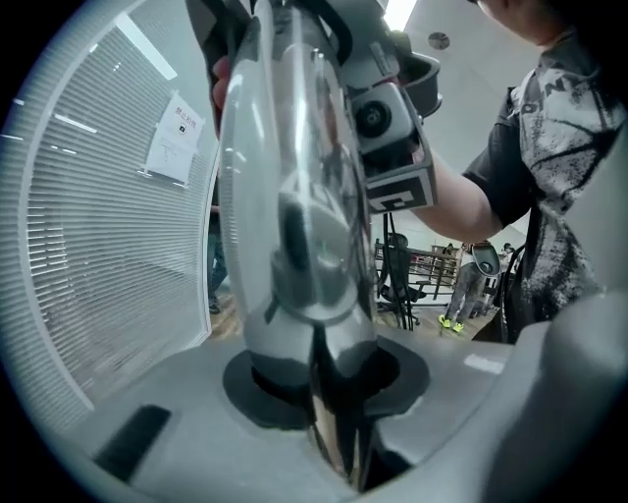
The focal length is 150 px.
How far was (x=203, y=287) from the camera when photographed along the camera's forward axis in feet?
3.343

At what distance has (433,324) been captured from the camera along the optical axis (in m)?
1.673

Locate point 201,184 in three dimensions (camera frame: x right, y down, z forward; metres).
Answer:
(-0.837, -0.446, 0.860)

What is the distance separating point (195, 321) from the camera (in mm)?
918

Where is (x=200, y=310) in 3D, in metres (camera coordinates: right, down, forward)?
(-0.982, 0.547, 0.992)

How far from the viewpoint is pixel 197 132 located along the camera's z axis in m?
0.655

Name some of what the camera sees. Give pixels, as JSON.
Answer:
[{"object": "tube", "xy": [295, 247]}]

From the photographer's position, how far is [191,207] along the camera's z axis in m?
0.817

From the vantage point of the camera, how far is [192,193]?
0.793 m

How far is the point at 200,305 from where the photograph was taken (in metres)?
0.992

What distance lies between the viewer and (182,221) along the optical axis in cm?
74.7
